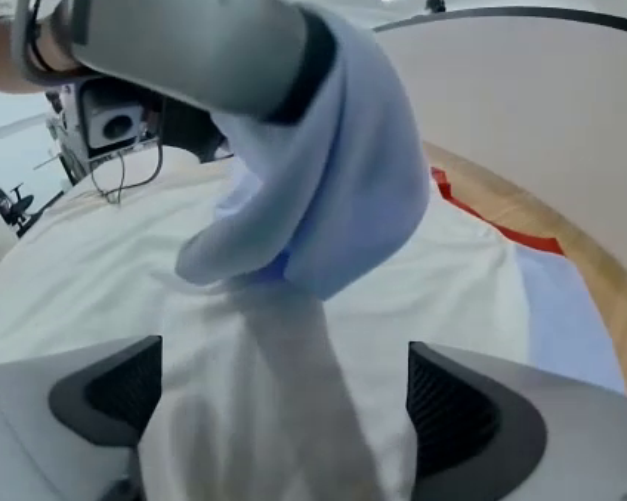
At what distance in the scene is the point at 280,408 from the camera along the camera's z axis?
8.8 centimetres

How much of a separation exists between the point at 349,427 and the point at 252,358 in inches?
2.18

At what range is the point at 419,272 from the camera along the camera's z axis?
5.97 inches

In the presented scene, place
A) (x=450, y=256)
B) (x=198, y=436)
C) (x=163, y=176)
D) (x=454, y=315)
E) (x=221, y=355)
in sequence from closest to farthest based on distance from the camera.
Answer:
(x=198, y=436), (x=221, y=355), (x=454, y=315), (x=450, y=256), (x=163, y=176)

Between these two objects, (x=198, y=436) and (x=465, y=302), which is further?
(x=465, y=302)

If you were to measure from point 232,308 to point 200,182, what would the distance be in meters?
0.22

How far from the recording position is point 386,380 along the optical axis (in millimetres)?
98

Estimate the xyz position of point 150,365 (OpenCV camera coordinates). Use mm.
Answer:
(-47, 35, 52)

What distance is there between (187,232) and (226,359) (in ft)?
0.44

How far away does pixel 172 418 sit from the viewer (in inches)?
3.05

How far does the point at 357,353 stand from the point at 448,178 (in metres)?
0.28

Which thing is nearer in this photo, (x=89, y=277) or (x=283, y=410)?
(x=283, y=410)

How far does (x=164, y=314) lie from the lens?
12.3 cm

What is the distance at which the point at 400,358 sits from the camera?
0.350 ft

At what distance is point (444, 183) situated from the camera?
9.40 inches

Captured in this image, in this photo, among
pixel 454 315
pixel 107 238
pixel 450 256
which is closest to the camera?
pixel 454 315

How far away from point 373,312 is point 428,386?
0.07 metres

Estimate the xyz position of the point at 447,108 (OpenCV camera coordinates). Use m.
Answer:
(0.249, -0.247, 0.336)

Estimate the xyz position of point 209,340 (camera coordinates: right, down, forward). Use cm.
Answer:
(-5.5, 5.0, 11.0)

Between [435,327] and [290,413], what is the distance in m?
0.09

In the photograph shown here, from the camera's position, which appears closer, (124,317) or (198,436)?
(198,436)

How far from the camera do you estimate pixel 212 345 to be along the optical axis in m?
0.11

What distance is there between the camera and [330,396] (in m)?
0.09
